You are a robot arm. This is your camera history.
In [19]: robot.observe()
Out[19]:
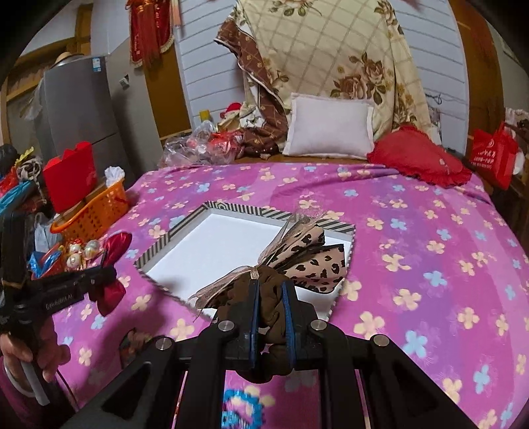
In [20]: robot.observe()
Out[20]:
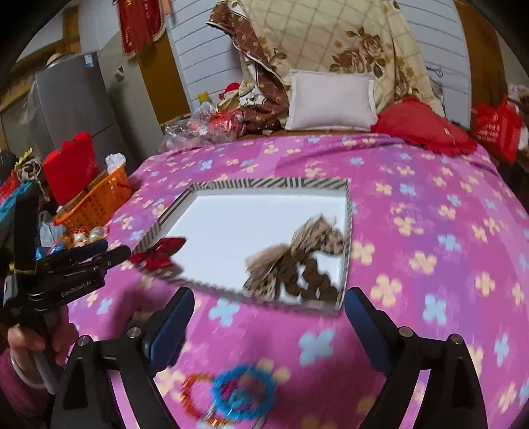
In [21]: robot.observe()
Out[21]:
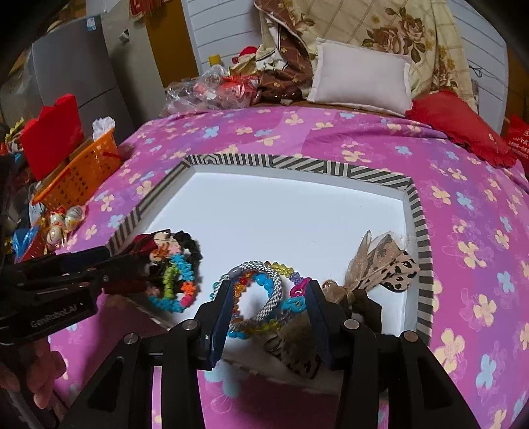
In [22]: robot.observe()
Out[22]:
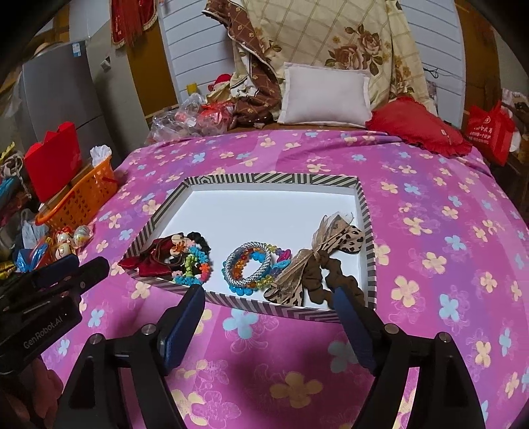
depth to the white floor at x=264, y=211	0.323 meters
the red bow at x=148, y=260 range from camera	0.231 meters
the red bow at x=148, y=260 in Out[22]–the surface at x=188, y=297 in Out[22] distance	0.177 meters
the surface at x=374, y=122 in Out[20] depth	0.666 meters
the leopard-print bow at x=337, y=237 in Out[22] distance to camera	0.232 meters
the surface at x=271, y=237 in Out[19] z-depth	0.372 meters
